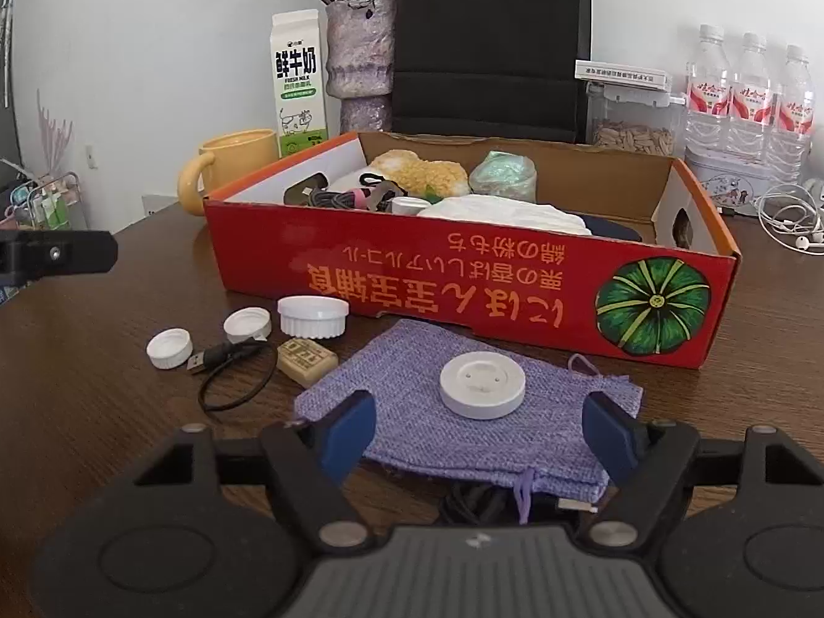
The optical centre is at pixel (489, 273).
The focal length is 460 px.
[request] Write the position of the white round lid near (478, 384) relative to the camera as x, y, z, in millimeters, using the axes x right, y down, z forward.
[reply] (-1, 43, 209)
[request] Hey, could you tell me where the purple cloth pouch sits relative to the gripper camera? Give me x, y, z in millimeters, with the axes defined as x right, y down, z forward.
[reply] (22, 60, 175)
